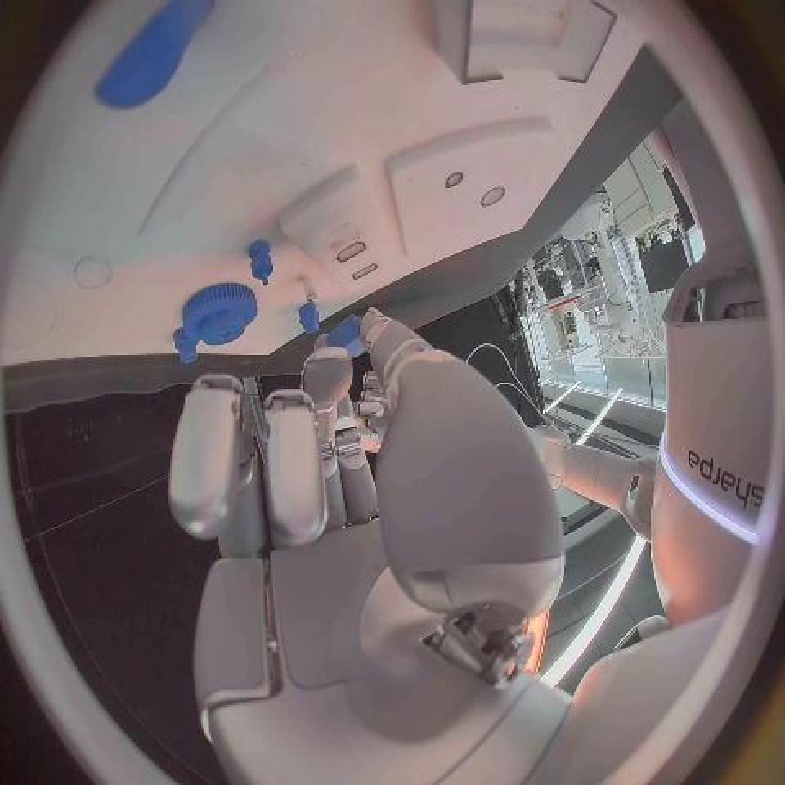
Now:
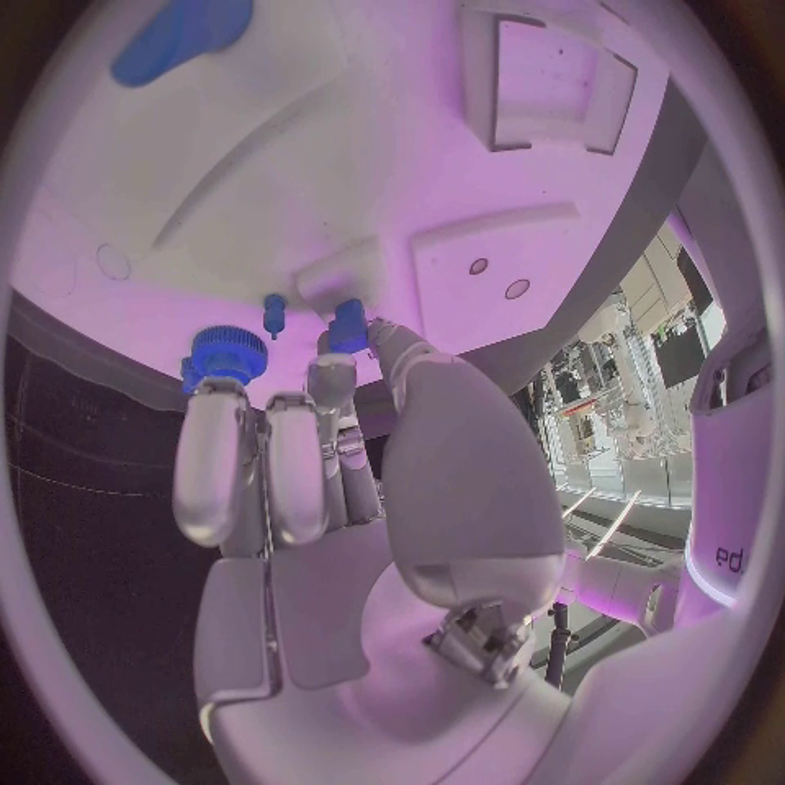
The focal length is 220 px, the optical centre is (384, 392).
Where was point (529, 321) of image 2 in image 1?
[506, 224]
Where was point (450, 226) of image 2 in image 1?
[424, 146]
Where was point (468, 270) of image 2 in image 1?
[444, 184]
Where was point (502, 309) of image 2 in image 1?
[479, 216]
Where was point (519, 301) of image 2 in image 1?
[495, 207]
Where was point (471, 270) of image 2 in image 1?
[447, 184]
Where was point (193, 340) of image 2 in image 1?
[184, 309]
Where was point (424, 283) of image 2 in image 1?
[402, 201]
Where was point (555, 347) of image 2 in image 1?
[535, 245]
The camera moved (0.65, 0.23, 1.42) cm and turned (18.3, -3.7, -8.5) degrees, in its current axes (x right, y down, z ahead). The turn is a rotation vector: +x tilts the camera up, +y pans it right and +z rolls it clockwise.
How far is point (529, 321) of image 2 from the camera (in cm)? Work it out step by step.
Same point in image 1: (506, 224)
Lens distortion: too large to triangulate
Depth ~ 20.1 cm
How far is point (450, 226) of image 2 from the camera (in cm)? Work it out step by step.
Same point in image 1: (424, 146)
Lens distortion: too large to triangulate
Depth ~ 10.2 cm
